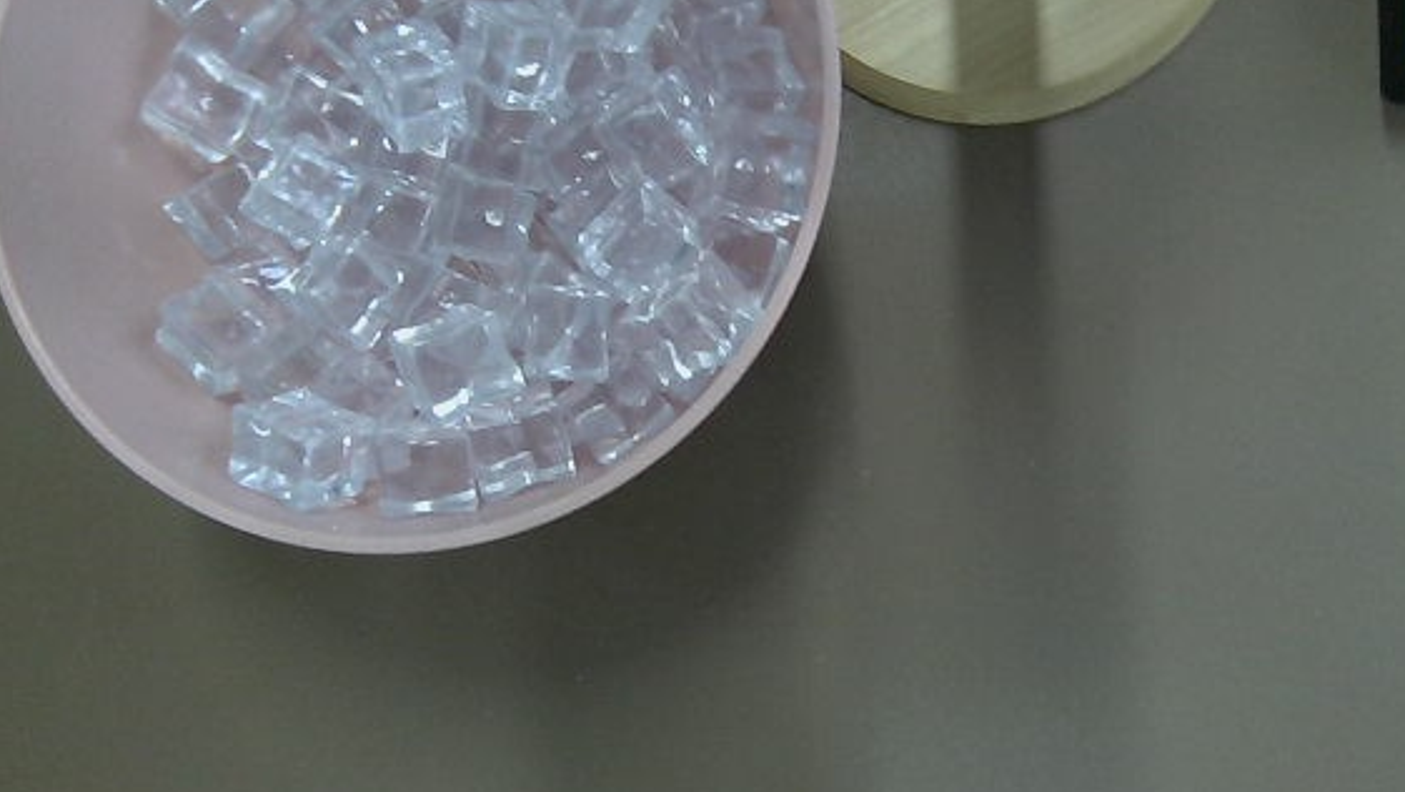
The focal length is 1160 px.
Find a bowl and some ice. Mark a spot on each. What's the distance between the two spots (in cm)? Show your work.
Bowl: pixel (88, 256), depth ≈ 28.6 cm
Ice: pixel (201, 106), depth ≈ 31.0 cm
Gap across the image ≈ 4.6 cm
Depth gap = 31.0 - 28.6 = 2.4 cm
Total distance = √(gap across the image² + depth gap²) = √(4.6² + 2.4²) = 5.2 cm
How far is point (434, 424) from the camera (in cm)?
28.8
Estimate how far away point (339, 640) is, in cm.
35.5
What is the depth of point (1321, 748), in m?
0.331
